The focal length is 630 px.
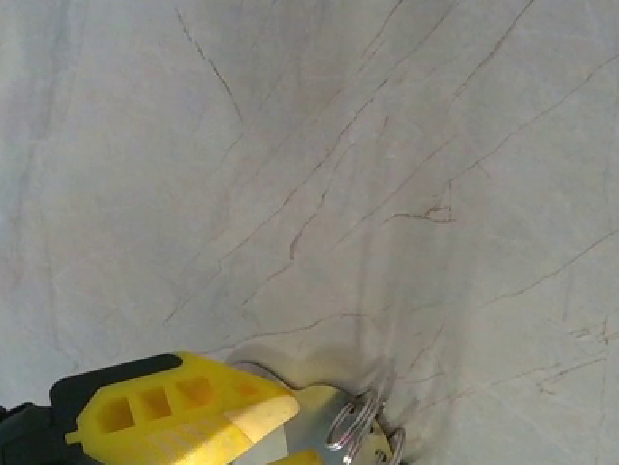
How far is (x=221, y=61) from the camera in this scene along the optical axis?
0.202m

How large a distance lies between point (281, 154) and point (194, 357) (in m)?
0.068

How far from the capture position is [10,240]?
32.6 centimetres

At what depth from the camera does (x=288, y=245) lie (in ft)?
0.660

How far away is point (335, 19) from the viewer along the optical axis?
173 millimetres

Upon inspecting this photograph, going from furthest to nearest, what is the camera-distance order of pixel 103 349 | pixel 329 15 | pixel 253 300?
pixel 103 349, pixel 253 300, pixel 329 15

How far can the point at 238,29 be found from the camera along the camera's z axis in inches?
7.66

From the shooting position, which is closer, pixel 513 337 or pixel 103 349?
pixel 513 337

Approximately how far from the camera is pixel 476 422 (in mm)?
171

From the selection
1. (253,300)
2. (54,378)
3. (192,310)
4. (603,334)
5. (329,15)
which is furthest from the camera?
(54,378)

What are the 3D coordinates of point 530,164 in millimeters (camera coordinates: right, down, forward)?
(51, -16, 148)

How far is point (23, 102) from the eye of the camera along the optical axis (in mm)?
286

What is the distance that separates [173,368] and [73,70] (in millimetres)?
139

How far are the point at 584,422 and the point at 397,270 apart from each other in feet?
0.200

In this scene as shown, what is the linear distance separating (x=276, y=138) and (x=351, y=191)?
31 mm

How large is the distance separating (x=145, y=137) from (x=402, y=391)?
0.433 ft

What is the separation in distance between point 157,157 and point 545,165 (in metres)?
0.141

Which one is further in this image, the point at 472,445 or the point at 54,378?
the point at 54,378

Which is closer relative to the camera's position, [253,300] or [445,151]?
[445,151]

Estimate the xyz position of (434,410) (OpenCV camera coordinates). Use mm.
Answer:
(36, 52, 180)

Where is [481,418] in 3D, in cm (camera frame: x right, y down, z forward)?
(4.7, 5.1, 17.0)

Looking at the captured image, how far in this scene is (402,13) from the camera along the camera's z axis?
0.160 meters

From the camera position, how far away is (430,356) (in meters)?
0.176
